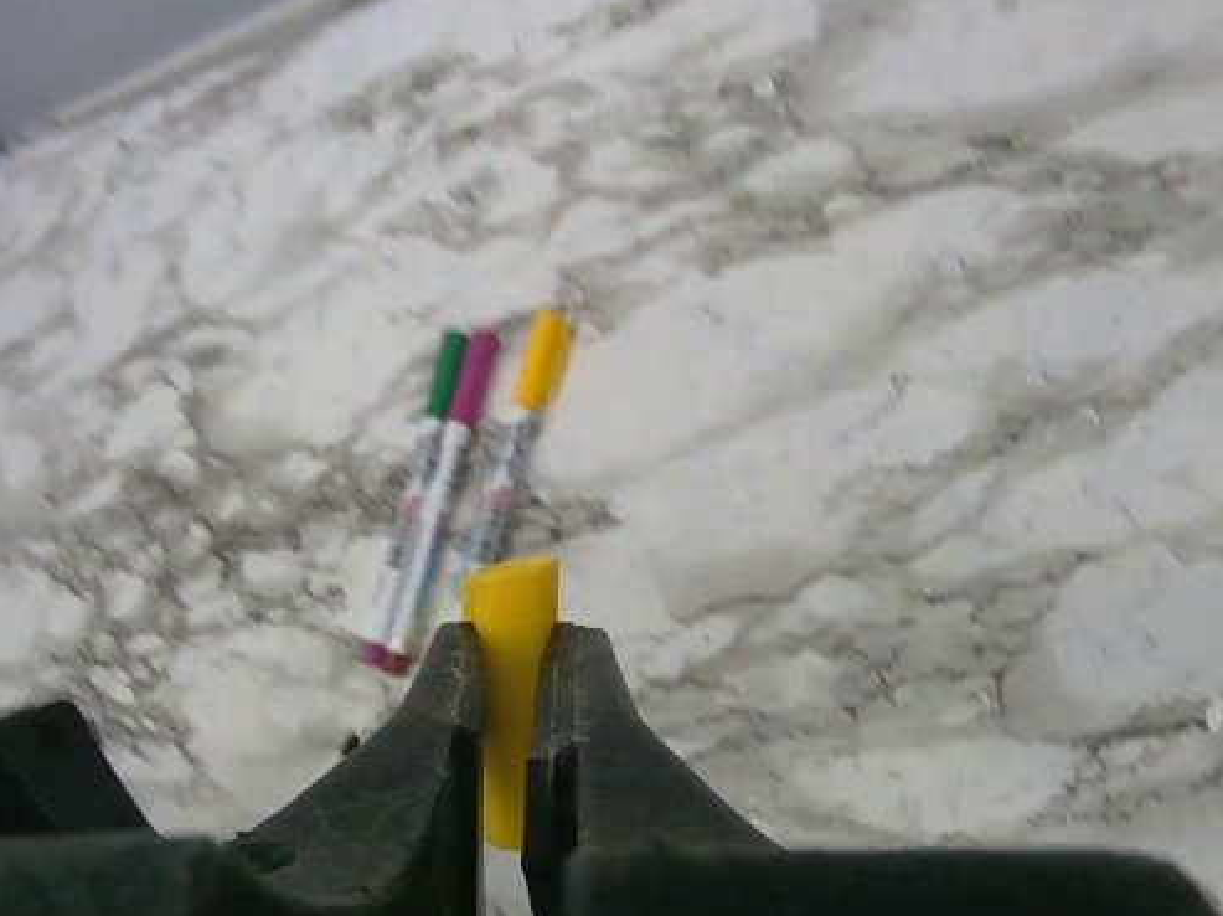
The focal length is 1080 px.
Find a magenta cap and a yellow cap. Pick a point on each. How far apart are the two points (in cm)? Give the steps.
Magenta cap: pixel (480, 358), depth ≈ 42.8 cm
Yellow cap: pixel (551, 333), depth ≈ 41.4 cm
Offset across the image ≈ 3.0 cm
Depth offset = 42.8 − 41.4 = 1.4 cm
Distance = √(offset across the image² + depth offset²) = √(3.0² + 1.4²) = 3.3 cm
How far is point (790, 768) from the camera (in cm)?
31.2
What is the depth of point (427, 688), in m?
0.117
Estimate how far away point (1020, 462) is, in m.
0.313
